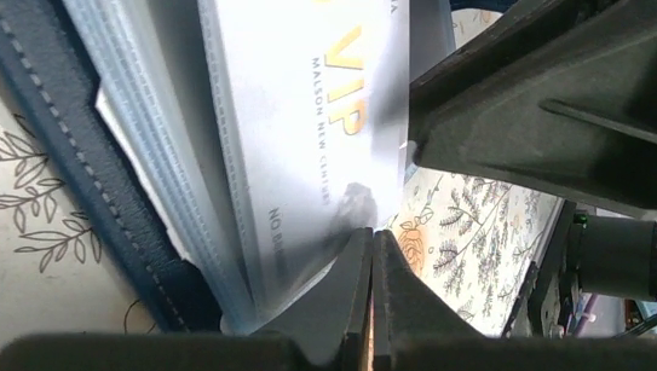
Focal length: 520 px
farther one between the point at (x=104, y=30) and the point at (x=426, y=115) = The point at (x=426, y=115)
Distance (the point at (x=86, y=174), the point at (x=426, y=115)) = 8.7 centimetres
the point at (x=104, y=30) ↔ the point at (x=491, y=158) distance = 9.4 centimetres
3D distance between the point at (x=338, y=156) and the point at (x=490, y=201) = 17.0 centimetres
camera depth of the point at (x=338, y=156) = 12.8 centimetres
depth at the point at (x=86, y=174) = 10.0 centimetres
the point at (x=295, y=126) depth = 11.5 centimetres
